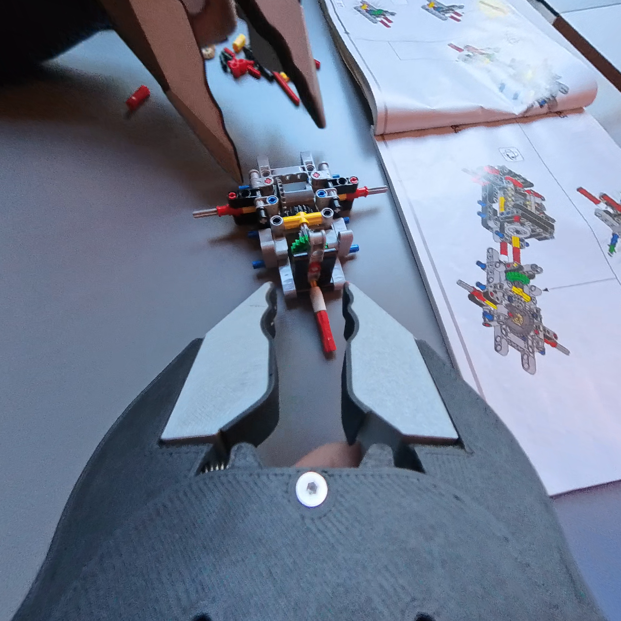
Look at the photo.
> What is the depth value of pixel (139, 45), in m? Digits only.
0.136
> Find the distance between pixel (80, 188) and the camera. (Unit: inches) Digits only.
7.8
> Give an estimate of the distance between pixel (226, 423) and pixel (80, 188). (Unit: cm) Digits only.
23.8
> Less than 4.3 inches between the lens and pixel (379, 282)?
no
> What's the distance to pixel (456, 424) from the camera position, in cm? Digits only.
6.6
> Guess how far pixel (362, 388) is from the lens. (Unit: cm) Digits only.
7.5
